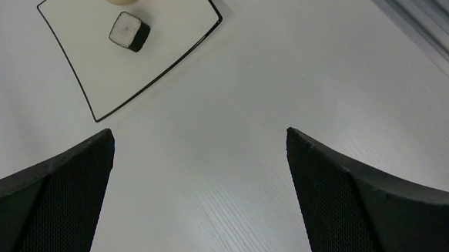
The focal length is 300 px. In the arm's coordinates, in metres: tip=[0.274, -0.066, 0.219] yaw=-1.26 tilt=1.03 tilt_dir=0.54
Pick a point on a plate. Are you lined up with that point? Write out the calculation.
Plate: at (92, 73)
Spot straight below the gripper: (265, 133)
Offset right in the picture ≈ -0.241 m
Offset up in the picture ≈ 0.085 m
Picture right, in the arm's axes = (cos(yaw), sin(yaw)) = (cos(-1.26), sin(-1.26)) = (0.306, -0.952)
Picture up, in the arm's axes = (-sin(yaw), cos(yaw)) = (0.952, 0.306)
Move = offset right × picture right + offset up × picture up = -0.241 × (0.306, -0.952) + 0.085 × (0.952, 0.306) = (0.007, 0.255) m
New position = tip + move = (0.274, -0.066) + (0.007, 0.255) = (0.281, 0.189) m
Distance to move = √(0.007² + 0.255²) = 0.255 m
Lined up (within 0.02 m)? 0.255 ≥ 0.02, so no
